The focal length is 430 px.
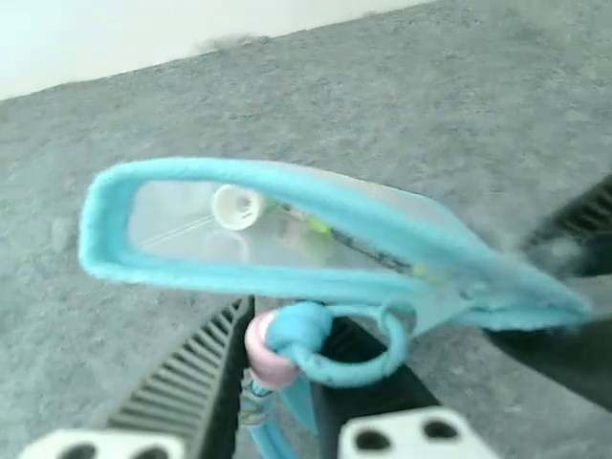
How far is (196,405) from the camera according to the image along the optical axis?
3.26 inches

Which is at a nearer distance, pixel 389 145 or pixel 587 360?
pixel 587 360

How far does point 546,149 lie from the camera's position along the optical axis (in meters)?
0.271

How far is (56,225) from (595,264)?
0.972 feet

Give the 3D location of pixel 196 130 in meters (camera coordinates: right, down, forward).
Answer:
(-0.081, -0.076, 0.318)

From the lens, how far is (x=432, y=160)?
0.276m

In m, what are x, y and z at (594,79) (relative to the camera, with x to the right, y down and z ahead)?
(0.199, -0.106, 0.297)

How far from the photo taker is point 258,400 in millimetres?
121

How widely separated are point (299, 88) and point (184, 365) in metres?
0.273

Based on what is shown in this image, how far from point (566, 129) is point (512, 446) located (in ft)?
0.646

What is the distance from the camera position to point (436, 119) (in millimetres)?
294

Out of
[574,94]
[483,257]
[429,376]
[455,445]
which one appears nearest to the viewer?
[455,445]

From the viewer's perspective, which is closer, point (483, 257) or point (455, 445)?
point (455, 445)

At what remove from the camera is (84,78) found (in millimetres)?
368

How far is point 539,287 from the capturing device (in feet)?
0.346

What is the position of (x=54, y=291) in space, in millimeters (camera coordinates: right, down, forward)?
(-151, 35, 260)

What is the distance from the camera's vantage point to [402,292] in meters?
0.103

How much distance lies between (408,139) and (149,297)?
0.191 m

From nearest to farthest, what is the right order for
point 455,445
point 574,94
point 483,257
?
1. point 455,445
2. point 483,257
3. point 574,94

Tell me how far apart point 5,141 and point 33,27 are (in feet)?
0.295

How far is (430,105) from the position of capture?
0.301 metres

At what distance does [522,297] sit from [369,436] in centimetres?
5.9
